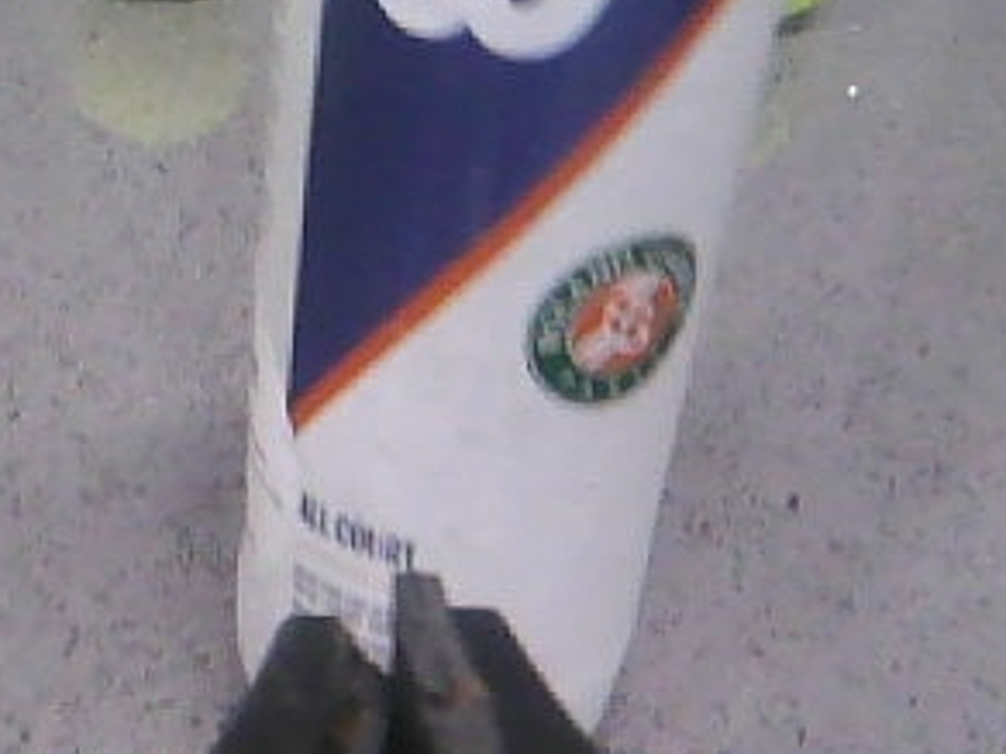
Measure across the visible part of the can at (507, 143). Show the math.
Physical size ≈ 6.6 cm
Opposite edges: (271, 126), (742, 161)
Size in pixels = √((742 - 271)² + (161 - 126)²) = 472 px
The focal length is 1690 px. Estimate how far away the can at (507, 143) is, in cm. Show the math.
Distance = focal length · physical size / size in pixels = 1690 · 6.6 / 472 = 23.6 cm
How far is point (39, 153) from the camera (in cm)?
49.2
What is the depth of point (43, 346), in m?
0.414
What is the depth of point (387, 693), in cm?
11.4
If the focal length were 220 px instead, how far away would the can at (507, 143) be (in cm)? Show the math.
Distance = focal length · physical size / size in pixels = 220 · 6.6 / 472 = 3.1 cm
